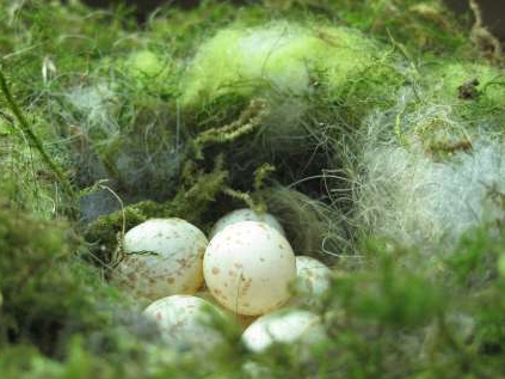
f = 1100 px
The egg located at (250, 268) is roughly 12 millimeters across.
